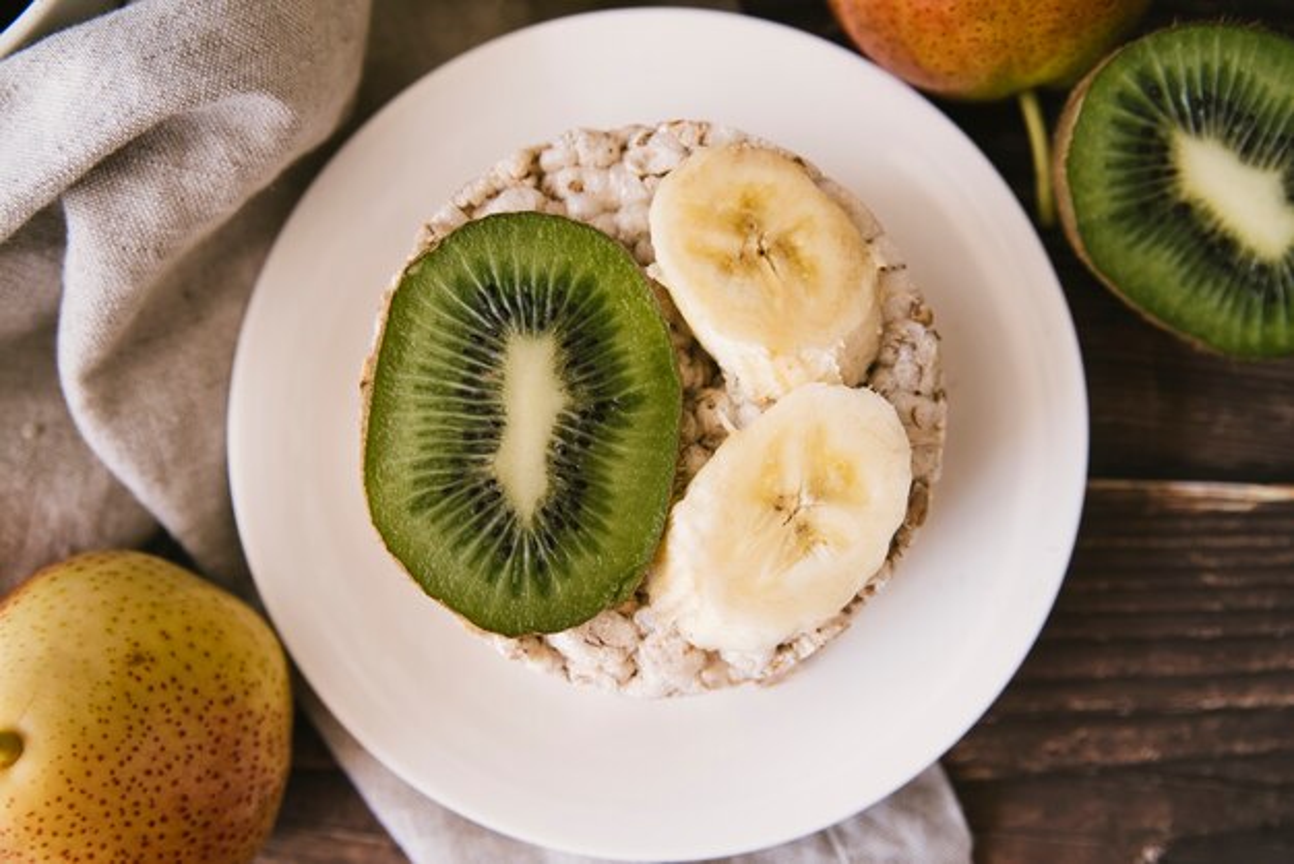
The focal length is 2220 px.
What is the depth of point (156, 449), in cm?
38.6
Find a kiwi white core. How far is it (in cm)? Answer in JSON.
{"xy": [528, 418], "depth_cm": 34.2}
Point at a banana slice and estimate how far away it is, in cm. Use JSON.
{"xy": [784, 519], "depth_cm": 33.2}
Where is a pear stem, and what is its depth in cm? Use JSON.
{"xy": [1040, 158], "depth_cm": 39.3}
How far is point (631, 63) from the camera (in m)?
0.387
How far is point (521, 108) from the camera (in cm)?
38.8
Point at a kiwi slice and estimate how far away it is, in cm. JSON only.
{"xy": [521, 424], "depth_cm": 34.2}
